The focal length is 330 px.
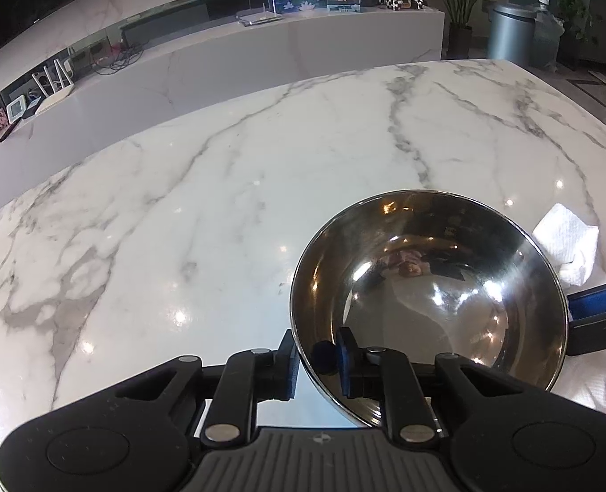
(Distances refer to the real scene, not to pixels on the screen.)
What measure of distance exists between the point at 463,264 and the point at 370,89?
328 mm

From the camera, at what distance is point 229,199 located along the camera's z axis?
29.3 cm

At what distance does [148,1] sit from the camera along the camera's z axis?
103.4 centimetres

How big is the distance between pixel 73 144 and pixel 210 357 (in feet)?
4.65

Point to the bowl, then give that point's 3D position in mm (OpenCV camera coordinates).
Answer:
[428,286], at (69, 22, 172)

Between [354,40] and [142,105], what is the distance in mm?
943

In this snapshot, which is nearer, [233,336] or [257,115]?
[233,336]

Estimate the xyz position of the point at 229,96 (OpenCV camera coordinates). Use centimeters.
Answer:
(-31.8, -63.3, 128.2)

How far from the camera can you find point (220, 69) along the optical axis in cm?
117.9

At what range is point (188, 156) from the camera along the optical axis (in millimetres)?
350

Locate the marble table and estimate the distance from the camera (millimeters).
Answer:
(181, 184), 317 millimeters

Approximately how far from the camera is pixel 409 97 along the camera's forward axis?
0.39 meters

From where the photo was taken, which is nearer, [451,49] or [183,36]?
[183,36]

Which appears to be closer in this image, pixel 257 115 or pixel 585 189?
pixel 585 189

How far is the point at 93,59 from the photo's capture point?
1100 mm

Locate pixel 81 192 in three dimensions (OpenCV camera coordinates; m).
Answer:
(-0.275, -0.068, 0.341)

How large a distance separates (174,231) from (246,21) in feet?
4.28

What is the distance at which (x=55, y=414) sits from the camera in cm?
5.3

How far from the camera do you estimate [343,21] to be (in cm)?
116.9
